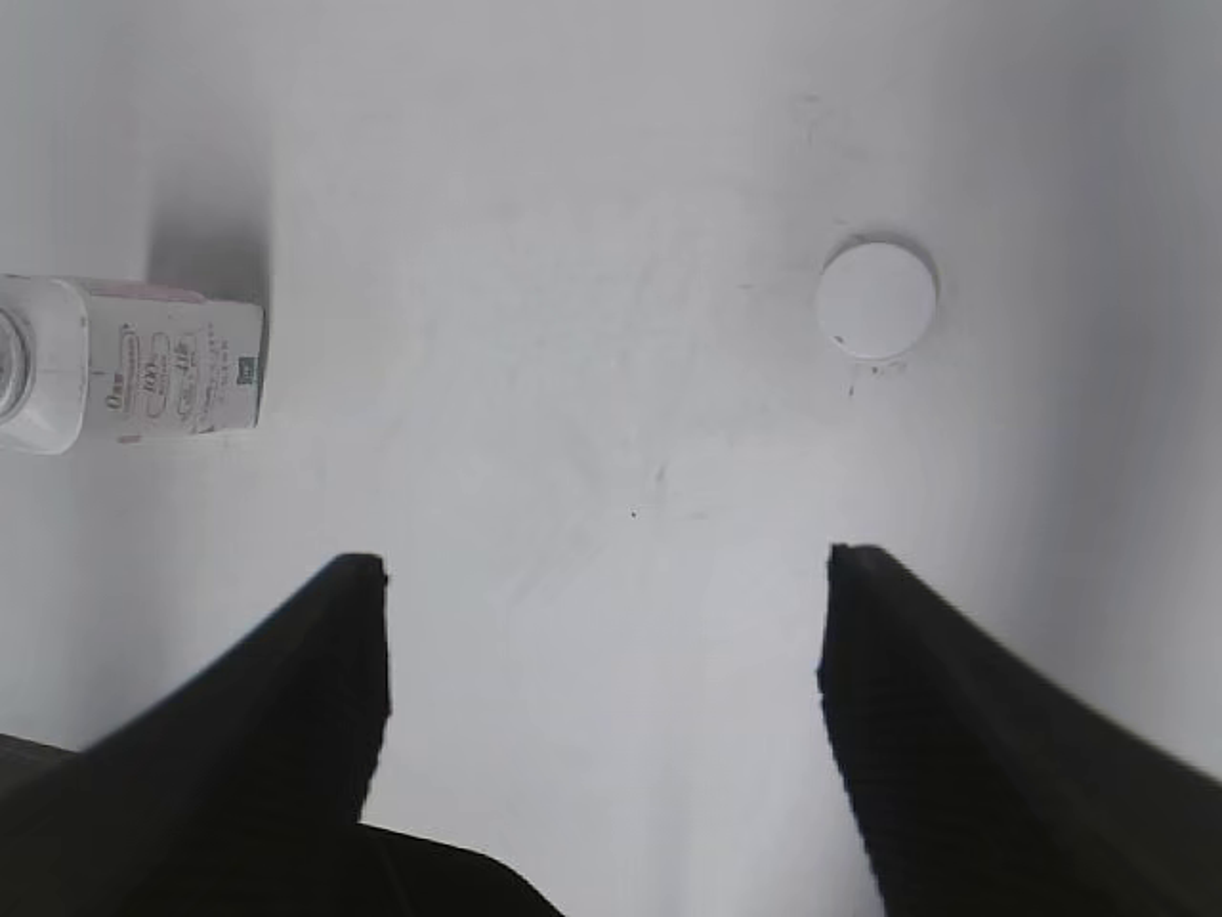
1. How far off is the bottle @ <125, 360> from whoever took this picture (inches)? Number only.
13
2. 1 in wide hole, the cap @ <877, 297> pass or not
no
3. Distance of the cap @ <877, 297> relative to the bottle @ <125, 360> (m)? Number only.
0.26
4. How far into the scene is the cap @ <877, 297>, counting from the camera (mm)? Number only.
317
